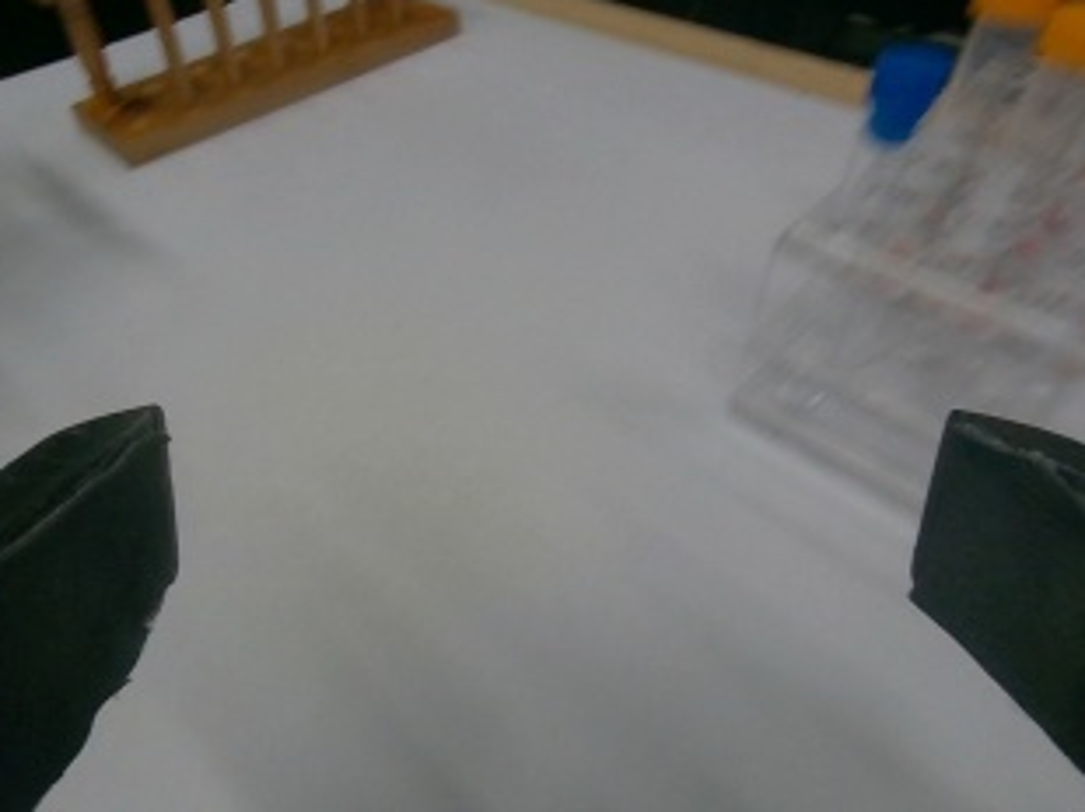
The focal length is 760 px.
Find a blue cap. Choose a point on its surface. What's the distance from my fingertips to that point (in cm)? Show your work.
Where the fingertips would meet: at (524, 435), depth ~ 11.2 cm
Blue cap: at (911, 71), depth ~ 17.9 cm
Forward = object depth - fingertip depth = 17.9 - 11.2 = 6.7 cm
Right of the fingertips ~ 9.7 cm
Down from the fingertips ~ -8.2 cm
Distance = sqrt(forward**2 + right**2 + down**2) = sqrt(6.7**2 + 9.7**2 + (-8.2)**2) = 14.4 cm
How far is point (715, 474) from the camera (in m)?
0.244
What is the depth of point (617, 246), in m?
0.334
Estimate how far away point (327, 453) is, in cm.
25.8
